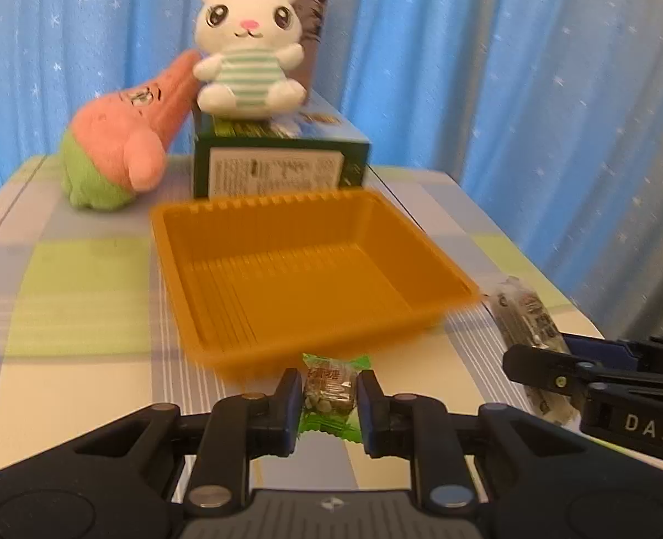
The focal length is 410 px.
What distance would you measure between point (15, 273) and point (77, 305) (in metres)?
0.103

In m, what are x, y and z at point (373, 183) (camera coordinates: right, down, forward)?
(0.071, -0.146, 0.690)

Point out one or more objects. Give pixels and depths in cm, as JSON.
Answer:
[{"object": "white plush rabbit", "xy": [246, 45], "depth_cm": 40.0}, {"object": "orange tray", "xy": [287, 260], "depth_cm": 47.0}, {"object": "dark green box", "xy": [282, 167], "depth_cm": 45.9}, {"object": "tabletop", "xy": [67, 283], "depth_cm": 37.1}, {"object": "taller carton", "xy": [312, 1], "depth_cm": 46.4}, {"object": "green wrapper", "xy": [330, 391], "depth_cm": 14.1}]

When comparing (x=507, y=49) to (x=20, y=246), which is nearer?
(x=20, y=246)

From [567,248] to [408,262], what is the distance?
79.7 centimetres

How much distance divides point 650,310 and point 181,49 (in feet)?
4.687

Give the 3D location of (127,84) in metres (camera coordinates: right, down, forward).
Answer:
(-0.419, -0.383, 0.713)

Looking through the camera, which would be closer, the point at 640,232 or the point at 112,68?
the point at 112,68

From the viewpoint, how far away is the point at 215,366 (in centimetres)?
26.0

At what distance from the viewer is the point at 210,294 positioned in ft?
1.332

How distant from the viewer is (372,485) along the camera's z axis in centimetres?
28.2

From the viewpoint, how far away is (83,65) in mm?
646

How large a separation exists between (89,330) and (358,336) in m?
0.248

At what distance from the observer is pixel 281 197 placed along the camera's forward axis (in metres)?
0.456

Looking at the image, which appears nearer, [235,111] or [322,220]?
[235,111]

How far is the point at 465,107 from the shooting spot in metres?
0.707

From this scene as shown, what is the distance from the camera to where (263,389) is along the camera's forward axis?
1.089ft

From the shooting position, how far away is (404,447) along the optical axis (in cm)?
9.3
